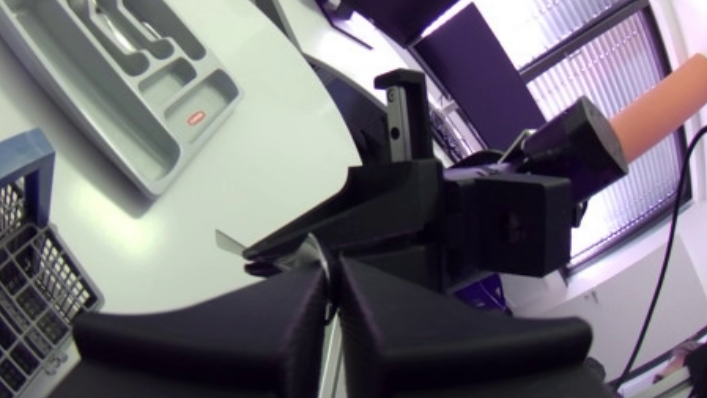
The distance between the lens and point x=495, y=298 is 2.85m.
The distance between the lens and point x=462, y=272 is 0.17m.
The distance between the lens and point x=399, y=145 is 0.18m.
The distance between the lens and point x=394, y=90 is 0.18m.
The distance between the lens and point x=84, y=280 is 0.17m.
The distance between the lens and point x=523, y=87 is 1.69m.
